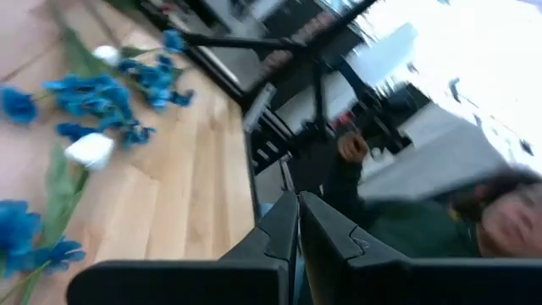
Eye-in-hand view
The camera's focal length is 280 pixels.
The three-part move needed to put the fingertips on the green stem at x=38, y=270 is 175 mm left, 86 mm down and 54 mm forward.
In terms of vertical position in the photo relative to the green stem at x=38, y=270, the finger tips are further up.
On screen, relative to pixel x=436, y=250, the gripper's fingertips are higher.
